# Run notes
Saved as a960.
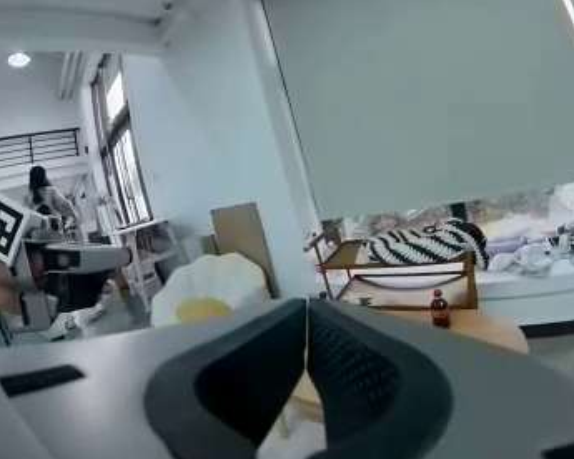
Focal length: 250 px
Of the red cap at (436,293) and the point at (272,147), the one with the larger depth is the point at (272,147).
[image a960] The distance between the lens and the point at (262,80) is 1.41 m.
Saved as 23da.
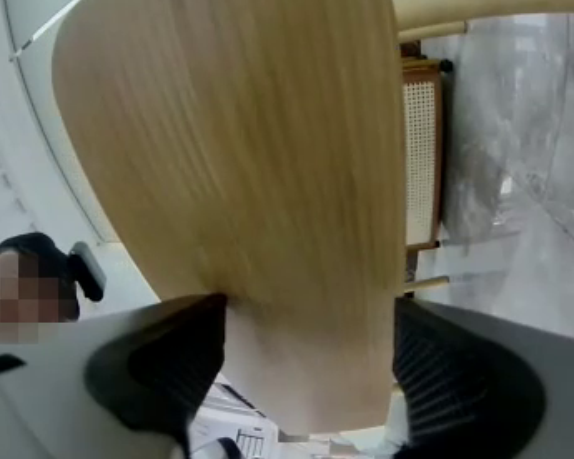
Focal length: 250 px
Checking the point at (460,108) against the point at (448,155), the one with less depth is the point at (460,108).
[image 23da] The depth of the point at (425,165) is 0.68 m.
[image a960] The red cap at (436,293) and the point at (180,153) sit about 2.31 m from each other.
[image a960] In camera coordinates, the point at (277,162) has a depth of 1.54 m.
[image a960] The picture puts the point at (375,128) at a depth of 1.26 m.
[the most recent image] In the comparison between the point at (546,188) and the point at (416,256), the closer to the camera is the point at (546,188).
